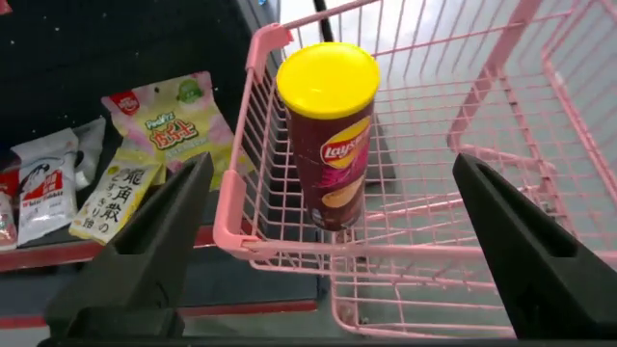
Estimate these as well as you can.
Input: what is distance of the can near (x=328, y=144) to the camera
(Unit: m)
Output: 0.228 m.
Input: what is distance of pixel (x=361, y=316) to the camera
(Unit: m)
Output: 0.831 m.
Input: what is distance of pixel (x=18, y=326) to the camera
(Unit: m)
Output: 1.029 m.
